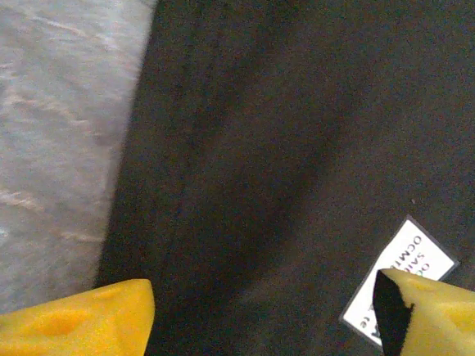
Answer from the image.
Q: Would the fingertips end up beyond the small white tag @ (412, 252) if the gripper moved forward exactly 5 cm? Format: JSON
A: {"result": true}
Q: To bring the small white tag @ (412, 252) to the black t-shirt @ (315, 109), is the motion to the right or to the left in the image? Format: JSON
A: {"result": "left"}
